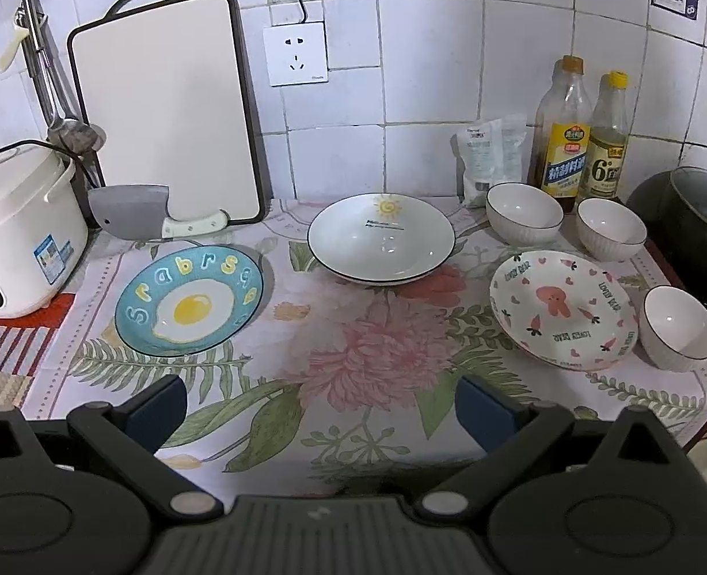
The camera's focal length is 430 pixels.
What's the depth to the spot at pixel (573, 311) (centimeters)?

50.5 centimeters

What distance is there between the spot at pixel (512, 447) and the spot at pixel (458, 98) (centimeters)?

61.3 centimeters

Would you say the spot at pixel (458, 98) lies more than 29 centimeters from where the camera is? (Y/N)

Y

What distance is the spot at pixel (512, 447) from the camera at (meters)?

0.079 meters

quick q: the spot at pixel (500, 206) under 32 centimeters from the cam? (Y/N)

N

